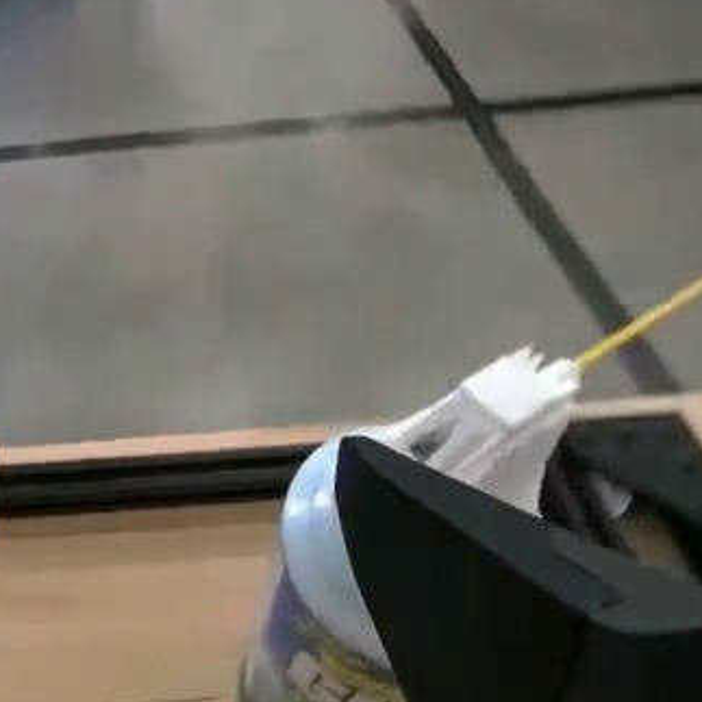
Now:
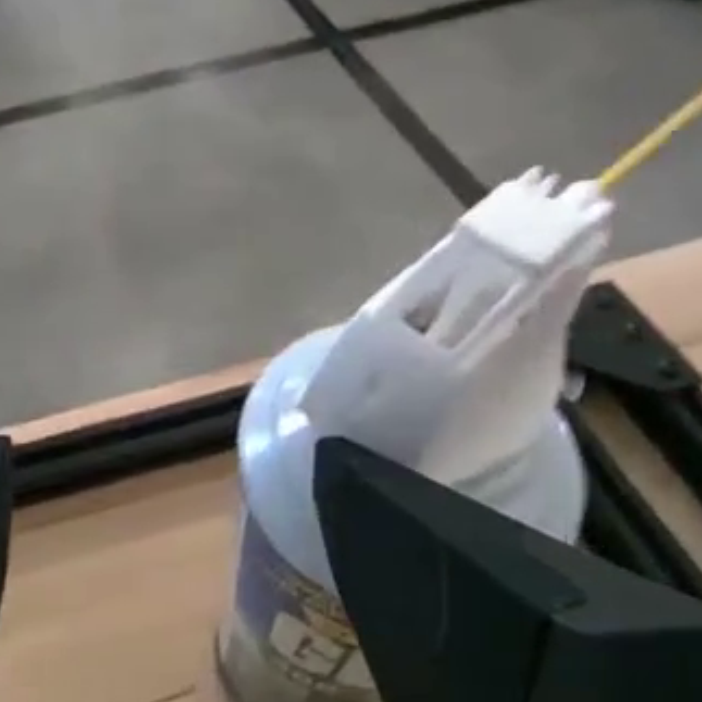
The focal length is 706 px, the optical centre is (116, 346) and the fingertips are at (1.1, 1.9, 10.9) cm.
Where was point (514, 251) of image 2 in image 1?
[495, 413]
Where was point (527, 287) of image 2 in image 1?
[502, 440]
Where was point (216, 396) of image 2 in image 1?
[277, 449]
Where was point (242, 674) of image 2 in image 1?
out of view
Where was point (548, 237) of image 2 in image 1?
[522, 407]
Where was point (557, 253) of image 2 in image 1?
[527, 419]
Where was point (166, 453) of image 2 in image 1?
[224, 492]
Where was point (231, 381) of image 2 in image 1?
[296, 441]
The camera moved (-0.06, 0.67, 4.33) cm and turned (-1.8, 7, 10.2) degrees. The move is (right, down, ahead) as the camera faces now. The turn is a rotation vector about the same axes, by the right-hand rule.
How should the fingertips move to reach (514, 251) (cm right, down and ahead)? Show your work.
Same point in image 1: (495, 413)
Lens distortion: small
Corrected for the turn = (495, 413) rotated by (1.8, -7, -10.2) degrees = (394, 331)
Shift in x = 394 − 514 = -120 px
Pixels from centre = 394 − 116 = 278 px
Depth = (focal length × move right − pixels from centre × move ahead) ÷ shift = (706 × (-0.06) − 278 × 4.33) ÷ (-120) = (-42.36 − 1203.74) ÷ (-120) = -1246.1 ÷ (-120) = 10.4 cm
Right of the camera = (x − centre x) × depth ÷ focal length = (514 − 116) × 10.4 ÷ 706 = 5.9 cm
Down from the camera = (y − centre y) × depth ÷ focal length = (251 − 346) × 10.4 ÷ 706 = -1.4 cm
From the fingertips = (right, down, depth) − fingertips = (5.9, -1.4, 10.4) − (1.1, 1.9, 10.9) = (4.8, -3.3, -0.5) cm
Between the fingers? no
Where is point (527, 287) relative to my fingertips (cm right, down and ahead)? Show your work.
Same point in image 1: (502, 440)
Lens distortion: small
Corrected for the turn = (502, 440) rotated by (1.8, -7, -10.2) degrees = (404, 355)
Shift in x = 404 − 527 = -123 px
Pixels from centre = 404 − 116 = 288 px
Depth = (focal length × move right − pixels from centre × move ahead) ÷ shift = (706 × (-0.06) − 288 × 4.33) ÷ (-123) = (-42.36 − 1247.04) ÷ (-123) = -1289.4 ÷ (-123) = 10.5 cm
Right of the camera = (x − centre x) × depth ÷ focal length = (527 − 116) × 10.5 ÷ 706 = 6.1 cm
Down from the camera = (y − centre y) × depth ÷ focal length = (287 − 346) × 10.5 ÷ 706 = -0.9 cm
From the fingertips = (right, down, depth) − fingertips = (6.1, -0.9, 10.5) − (1.1, 1.9, 10.9) = (5.0, -2.8, -0.4) cm
Between the fingers? no
